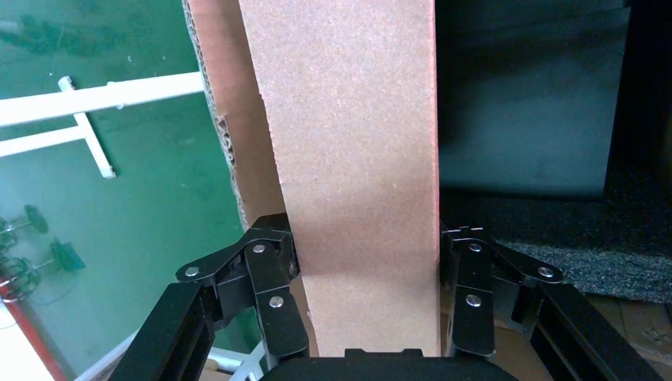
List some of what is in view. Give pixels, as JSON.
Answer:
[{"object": "small box", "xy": [357, 143]}]

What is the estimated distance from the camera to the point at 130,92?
0.754 metres
